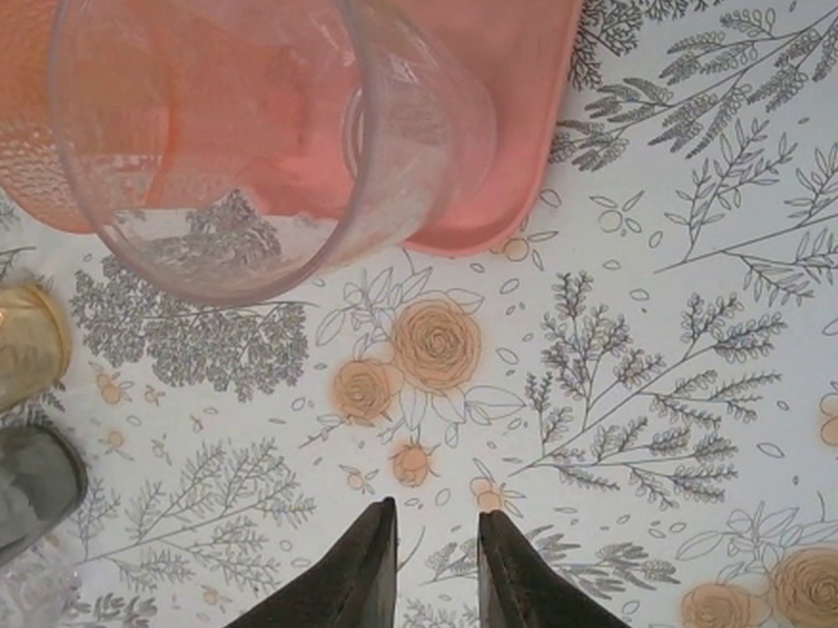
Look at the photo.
Operator: Quick one: is the salmon-pink rectangular tray seen at <510, 29> leftward of the tool tip? Yes or no?
Robot: no
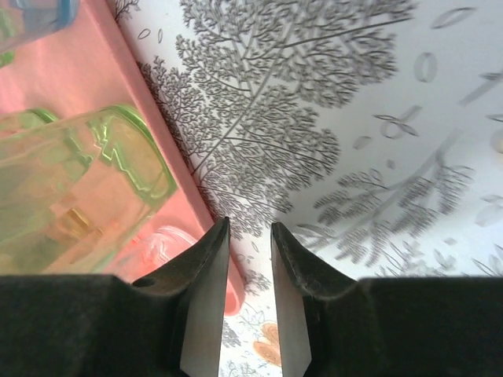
Operator: Quick one: is the salmon-pink rectangular tray seen at <81, 70> leftward of the tool tip? Yes or no?
Robot: yes
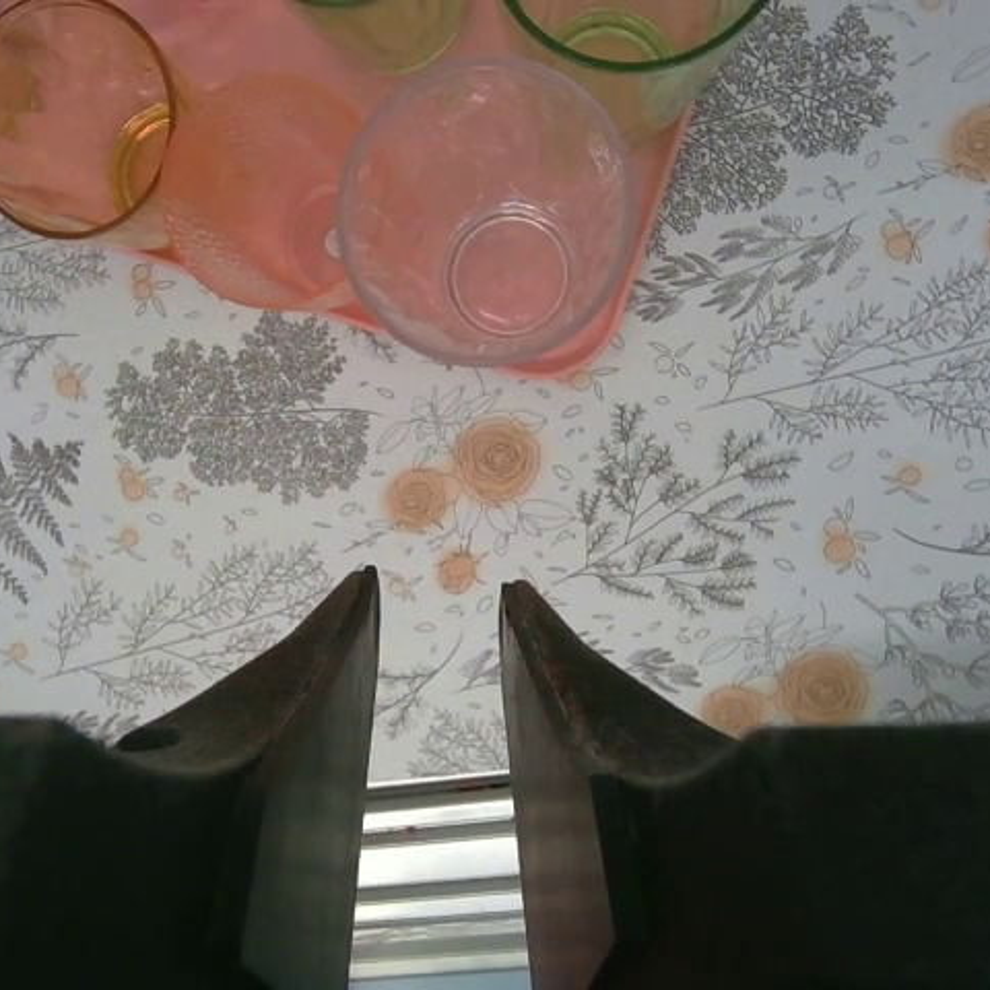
Operator: Quick one: is the salmon-pink rectangular tray seen at <211, 40> leftward of the tool tip? Yes or no?
Robot: yes
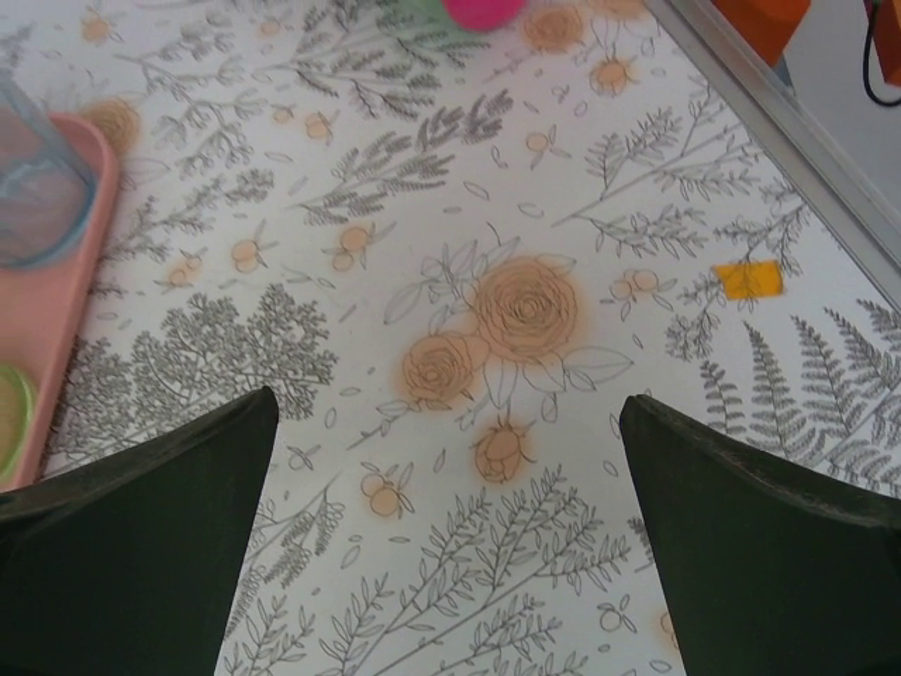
Operator: Quick one: is the salmon-pink rectangular tray seen at <42, 299> leftward of the tool tip? Yes or no?
Robot: yes
